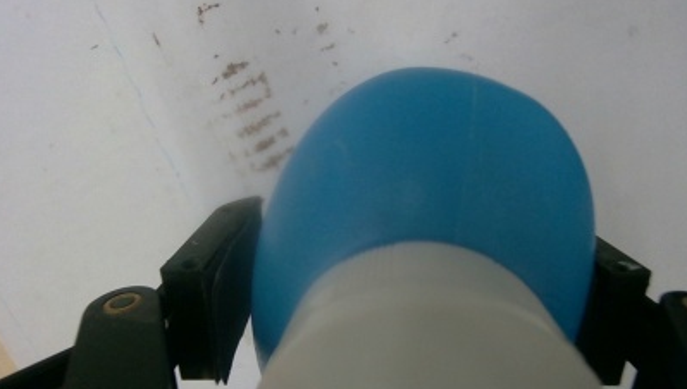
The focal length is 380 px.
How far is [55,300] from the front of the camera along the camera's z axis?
10.66 inches

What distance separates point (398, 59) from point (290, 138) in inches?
2.93

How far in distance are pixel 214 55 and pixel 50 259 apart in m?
0.19

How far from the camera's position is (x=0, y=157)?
0.802 feet

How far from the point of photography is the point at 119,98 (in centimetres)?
22.4

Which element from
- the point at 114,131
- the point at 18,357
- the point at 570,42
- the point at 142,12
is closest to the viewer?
the point at 570,42

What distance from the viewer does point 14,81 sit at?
0.752ft

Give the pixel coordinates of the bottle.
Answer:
[427,214]

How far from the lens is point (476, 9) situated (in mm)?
188

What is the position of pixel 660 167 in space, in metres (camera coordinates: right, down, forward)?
(0.169, -0.014, 0.197)

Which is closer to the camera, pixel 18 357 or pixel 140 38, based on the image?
pixel 140 38

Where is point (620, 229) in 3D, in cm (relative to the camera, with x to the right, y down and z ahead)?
(15.6, 2.0, 20.7)

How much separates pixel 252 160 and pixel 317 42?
0.254ft

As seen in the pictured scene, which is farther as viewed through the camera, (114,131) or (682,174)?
(114,131)

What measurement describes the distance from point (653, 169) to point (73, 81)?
13.17 inches

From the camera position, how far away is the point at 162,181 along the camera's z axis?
0.771 ft

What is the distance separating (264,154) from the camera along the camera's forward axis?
0.728 feet

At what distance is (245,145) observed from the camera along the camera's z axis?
0.728 ft
